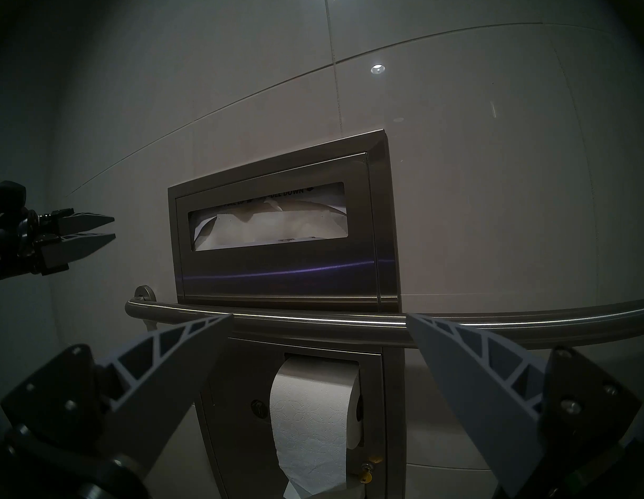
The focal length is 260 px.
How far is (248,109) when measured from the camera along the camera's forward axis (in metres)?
0.415

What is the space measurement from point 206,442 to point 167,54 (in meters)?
0.896

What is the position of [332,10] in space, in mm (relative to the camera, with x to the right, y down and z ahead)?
(17, -373, 343)

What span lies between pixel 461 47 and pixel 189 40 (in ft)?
1.802

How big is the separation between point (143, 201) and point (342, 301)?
518 mm

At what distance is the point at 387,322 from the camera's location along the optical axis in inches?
10.88

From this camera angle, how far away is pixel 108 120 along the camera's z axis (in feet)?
2.059

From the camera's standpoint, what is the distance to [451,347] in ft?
0.255

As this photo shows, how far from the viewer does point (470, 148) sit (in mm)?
287

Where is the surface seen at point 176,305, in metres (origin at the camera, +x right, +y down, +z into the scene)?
(-0.258, 0.100, 0.434)

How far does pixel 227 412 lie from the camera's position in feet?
1.530

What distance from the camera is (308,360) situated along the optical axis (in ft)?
1.249

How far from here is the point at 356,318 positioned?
0.966 ft

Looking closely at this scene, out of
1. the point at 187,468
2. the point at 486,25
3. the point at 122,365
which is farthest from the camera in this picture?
the point at 187,468

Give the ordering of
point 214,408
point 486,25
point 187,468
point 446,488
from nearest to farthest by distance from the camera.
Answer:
1. point 486,25
2. point 446,488
3. point 214,408
4. point 187,468

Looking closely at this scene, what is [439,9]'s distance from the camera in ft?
0.921

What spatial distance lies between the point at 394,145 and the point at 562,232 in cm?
22.5

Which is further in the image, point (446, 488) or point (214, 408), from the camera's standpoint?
point (214, 408)

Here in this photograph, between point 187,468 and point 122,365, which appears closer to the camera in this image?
point 122,365

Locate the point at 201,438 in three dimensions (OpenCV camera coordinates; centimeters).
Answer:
(-27.8, 43.9, 52.4)

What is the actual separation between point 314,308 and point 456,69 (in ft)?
1.231

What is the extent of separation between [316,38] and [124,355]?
464 millimetres
